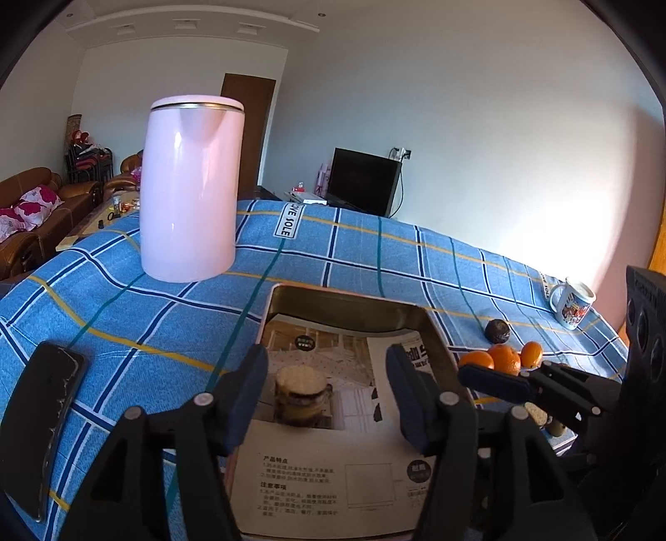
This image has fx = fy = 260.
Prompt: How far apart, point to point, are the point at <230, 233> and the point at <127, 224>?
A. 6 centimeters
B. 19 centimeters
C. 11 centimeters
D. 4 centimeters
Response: B.

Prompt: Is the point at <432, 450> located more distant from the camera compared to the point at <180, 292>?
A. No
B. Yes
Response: A.

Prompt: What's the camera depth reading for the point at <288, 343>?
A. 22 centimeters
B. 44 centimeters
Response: A.

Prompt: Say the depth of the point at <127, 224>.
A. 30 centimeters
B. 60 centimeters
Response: A.

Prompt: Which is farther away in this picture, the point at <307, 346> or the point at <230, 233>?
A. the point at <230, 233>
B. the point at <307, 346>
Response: A.

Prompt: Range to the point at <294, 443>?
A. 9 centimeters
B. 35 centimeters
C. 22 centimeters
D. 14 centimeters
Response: D.

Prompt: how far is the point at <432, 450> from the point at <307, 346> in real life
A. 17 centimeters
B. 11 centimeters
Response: A.

